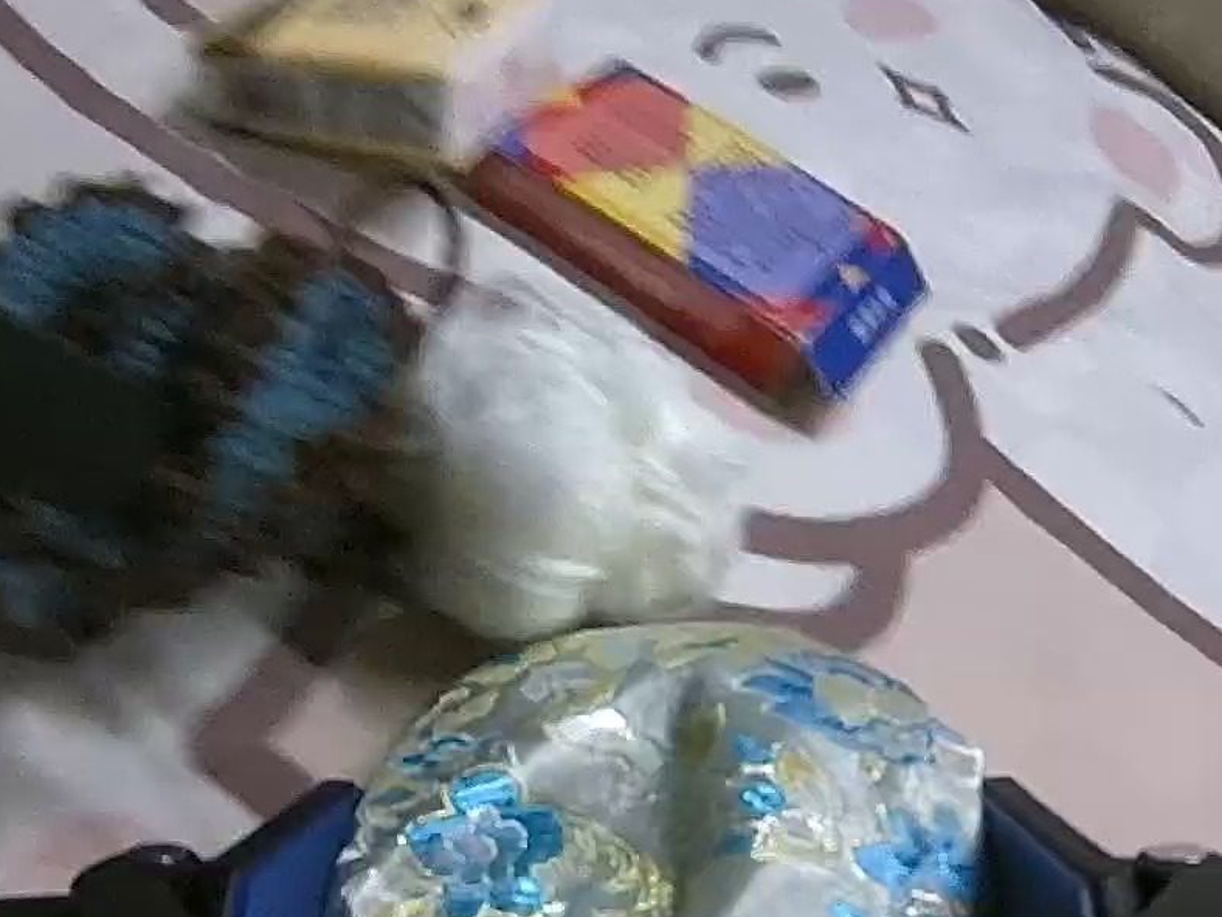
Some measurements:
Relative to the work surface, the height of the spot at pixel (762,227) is 2 centimetres.
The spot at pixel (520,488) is 4 centimetres above the work surface.
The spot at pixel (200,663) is 0 centimetres above the work surface.
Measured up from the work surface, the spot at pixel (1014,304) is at 0 centimetres.
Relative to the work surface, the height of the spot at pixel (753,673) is 7 centimetres.
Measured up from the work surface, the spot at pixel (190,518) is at 4 centimetres.
